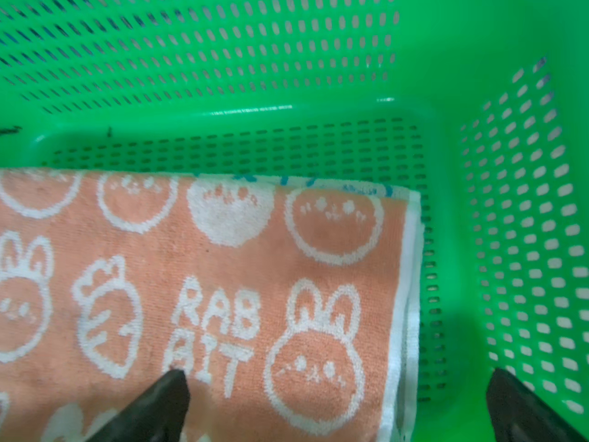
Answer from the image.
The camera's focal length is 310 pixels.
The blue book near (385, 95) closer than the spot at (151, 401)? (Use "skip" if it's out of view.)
skip
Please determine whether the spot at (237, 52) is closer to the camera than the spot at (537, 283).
No
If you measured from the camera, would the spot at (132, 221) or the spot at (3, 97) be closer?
spot at (132, 221)
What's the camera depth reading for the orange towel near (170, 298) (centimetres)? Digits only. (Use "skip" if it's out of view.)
18.4
